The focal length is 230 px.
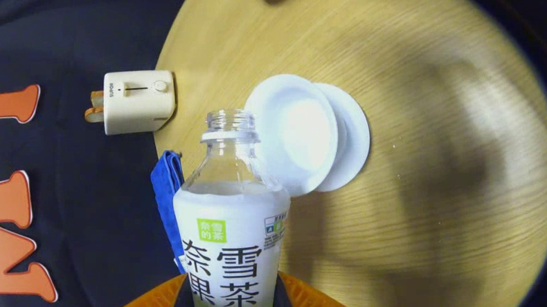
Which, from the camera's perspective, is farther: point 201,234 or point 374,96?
point 374,96

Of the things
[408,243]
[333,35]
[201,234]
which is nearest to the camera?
[201,234]

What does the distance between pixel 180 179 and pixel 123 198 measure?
0.631 ft

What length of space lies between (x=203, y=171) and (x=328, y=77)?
12.1 cm

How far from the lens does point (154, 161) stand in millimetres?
547

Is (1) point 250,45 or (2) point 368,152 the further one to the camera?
(1) point 250,45

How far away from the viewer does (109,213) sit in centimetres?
39.2

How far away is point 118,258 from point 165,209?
0.600ft

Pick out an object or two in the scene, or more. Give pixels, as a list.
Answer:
- white teacup (295, 131)
- uncapped water bottle (229, 235)

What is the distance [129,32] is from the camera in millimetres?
507

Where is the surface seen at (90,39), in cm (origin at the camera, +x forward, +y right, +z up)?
(41.4, -51.3, 44.1)

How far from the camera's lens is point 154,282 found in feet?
1.247

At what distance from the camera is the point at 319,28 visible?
15.1 centimetres

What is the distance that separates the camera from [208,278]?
7.7 centimetres

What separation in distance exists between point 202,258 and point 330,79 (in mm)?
152

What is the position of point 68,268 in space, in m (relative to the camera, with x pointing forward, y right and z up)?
(0.256, -0.435, -0.272)

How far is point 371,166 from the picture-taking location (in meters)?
0.134

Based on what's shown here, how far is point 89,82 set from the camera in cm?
44.5
